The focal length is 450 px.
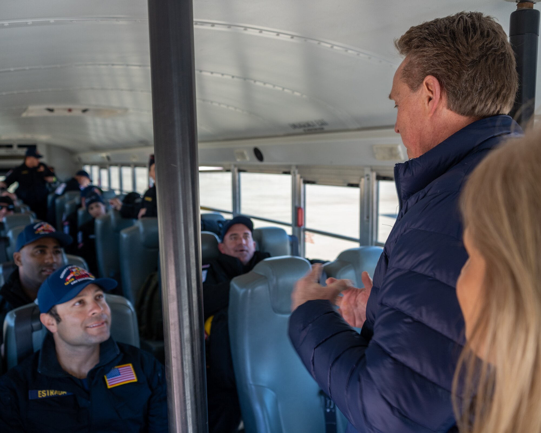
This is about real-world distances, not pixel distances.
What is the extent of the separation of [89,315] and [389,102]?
7.67ft

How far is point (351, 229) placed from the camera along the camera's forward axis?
4855 millimetres

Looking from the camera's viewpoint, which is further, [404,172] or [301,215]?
[301,215]

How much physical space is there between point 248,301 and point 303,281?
1181 mm

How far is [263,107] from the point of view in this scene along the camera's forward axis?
4.22 metres

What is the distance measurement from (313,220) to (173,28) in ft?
15.2

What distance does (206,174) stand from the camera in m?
7.70

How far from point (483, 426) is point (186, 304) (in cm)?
56

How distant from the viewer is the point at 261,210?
642cm

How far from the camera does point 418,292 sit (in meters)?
0.80

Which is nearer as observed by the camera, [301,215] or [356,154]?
[356,154]

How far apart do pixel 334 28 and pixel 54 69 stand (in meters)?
2.42

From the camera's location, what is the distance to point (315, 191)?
208 inches

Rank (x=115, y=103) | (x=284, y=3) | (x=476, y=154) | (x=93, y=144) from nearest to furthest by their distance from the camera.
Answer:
(x=476, y=154)
(x=284, y=3)
(x=115, y=103)
(x=93, y=144)

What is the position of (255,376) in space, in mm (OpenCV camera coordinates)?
(-80, 848, 2361)

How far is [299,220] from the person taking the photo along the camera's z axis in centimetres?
546

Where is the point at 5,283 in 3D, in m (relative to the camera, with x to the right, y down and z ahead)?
(-1.88, 0.47, 3.16)

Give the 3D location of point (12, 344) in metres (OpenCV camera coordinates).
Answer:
(-1.32, 0.65, 2.28)

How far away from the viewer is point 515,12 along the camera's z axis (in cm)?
159

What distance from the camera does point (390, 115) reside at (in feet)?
11.0

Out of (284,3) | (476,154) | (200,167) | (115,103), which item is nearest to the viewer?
(476,154)

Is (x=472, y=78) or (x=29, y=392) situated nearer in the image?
(x=472, y=78)

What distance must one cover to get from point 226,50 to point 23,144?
11164 mm
